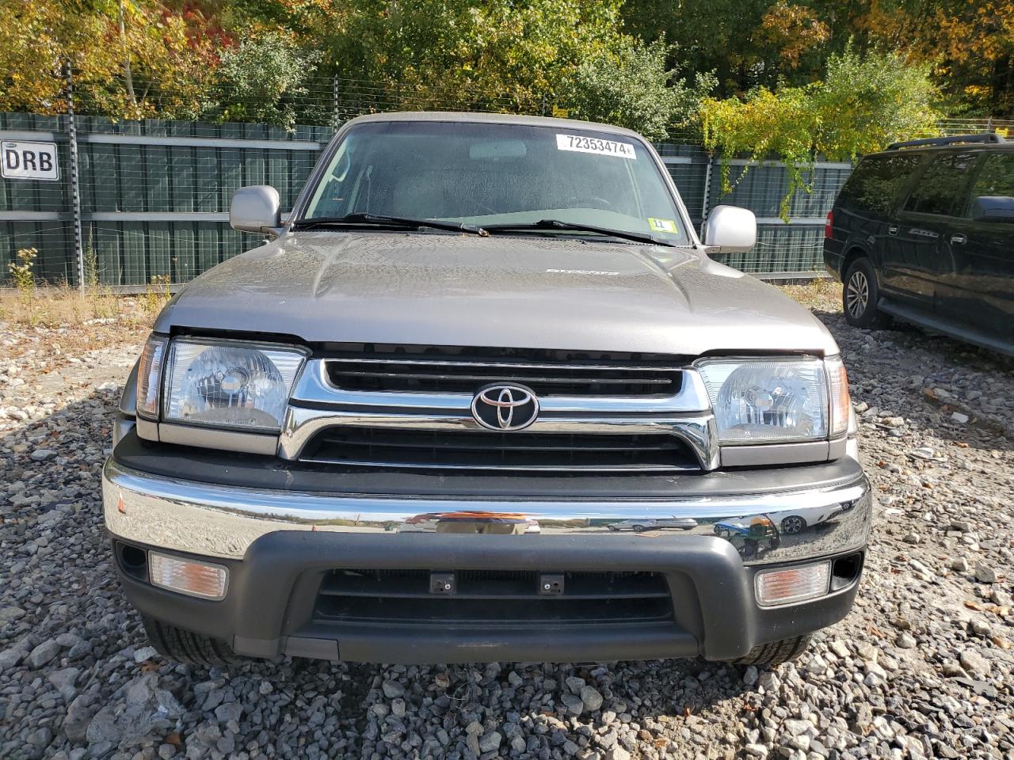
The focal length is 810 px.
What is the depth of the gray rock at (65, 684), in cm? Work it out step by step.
Edge pixels: (65, 668), (65, 701)
Real span ≈ 10.3 cm
Span in the image = 701 − 668 = 33 px
Depth = focal length × real span / span in the image = 810 × 10.3 / 33 = 252.8 cm
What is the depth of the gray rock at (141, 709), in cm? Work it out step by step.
Edge pixels: (87, 742), (158, 681)
Real span ≈ 27.3 cm
Span in the image = √((158 − 87)² + (742 − 681)²) = 94 px
Depth = focal length × real span / span in the image = 810 × 27.3 / 94 = 235.2 cm
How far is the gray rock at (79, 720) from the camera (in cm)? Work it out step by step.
Edge pixels: (88, 692), (73, 742)
Real span ≈ 15.5 cm
Span in the image = √((88 − 73)² + (742 − 692)²) = 52 px
Depth = focal length × real span / span in the image = 810 × 15.5 / 52 = 241.4 cm
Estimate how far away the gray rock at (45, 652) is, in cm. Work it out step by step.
Edge pixels: (28, 666), (58, 642)
Real span ≈ 12.2 cm
Span in the image = √((58 − 28)² + (666 − 642)²) = 38 px
Depth = focal length × real span / span in the image = 810 × 12.2 / 38 = 260.1 cm
